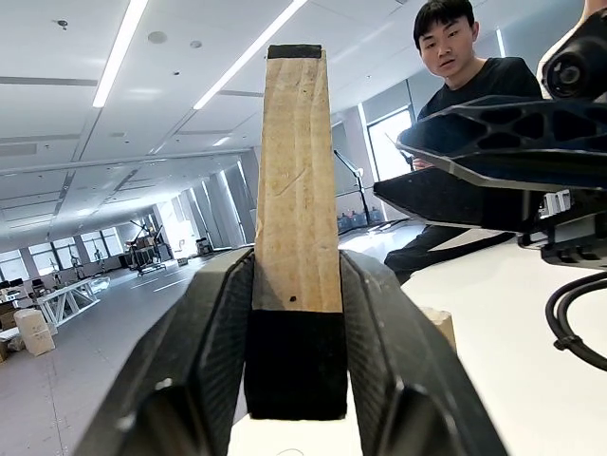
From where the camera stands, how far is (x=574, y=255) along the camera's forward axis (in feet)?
0.411

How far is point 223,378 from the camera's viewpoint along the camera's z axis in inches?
2.42

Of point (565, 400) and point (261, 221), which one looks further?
point (565, 400)

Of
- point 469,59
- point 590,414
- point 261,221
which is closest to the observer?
point 261,221

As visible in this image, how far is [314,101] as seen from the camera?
0.392 feet

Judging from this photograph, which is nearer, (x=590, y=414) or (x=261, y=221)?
(x=261, y=221)

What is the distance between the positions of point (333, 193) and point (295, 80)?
0.058 meters

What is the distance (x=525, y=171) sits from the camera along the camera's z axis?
9.4 centimetres

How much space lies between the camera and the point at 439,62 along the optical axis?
0.984 meters

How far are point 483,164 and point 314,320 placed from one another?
0.078 m

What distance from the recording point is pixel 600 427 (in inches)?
12.29

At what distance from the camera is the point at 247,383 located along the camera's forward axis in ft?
0.277

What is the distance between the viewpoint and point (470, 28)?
0.949 meters

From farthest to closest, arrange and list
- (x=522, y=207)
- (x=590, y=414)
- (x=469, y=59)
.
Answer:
(x=469, y=59) > (x=590, y=414) > (x=522, y=207)

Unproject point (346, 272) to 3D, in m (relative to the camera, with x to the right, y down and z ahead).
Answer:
(0.013, 0.009, 0.084)

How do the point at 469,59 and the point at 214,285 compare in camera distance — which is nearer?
the point at 214,285

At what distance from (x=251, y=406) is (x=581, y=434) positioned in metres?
0.428

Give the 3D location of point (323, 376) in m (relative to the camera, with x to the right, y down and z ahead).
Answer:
(0.006, 0.039, 0.084)

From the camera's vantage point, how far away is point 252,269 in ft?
0.295

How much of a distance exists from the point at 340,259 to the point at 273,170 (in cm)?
4.3

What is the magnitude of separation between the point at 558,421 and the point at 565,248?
0.349 meters

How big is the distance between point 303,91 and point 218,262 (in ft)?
0.273

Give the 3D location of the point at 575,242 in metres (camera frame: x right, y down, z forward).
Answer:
(0.115, 0.000, 0.121)
